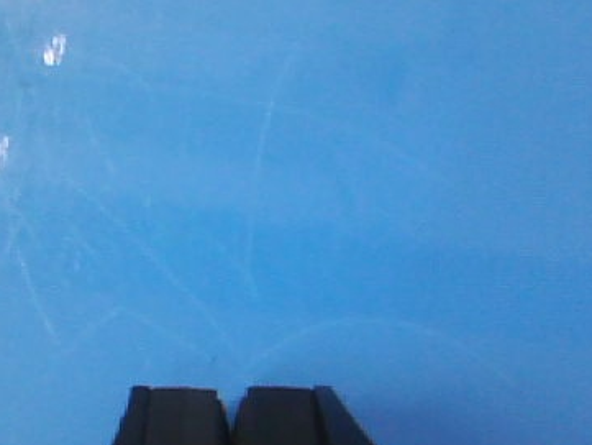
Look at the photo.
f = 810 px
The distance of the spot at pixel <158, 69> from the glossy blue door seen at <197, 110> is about 0.011 metres.
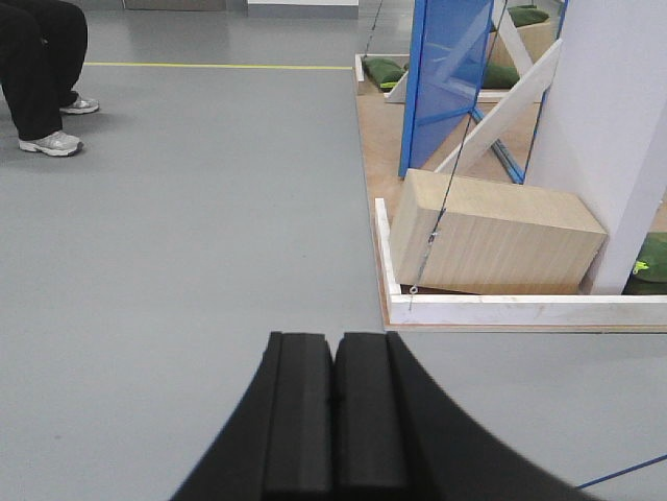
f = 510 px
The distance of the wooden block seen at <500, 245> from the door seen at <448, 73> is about 1.056 metres.
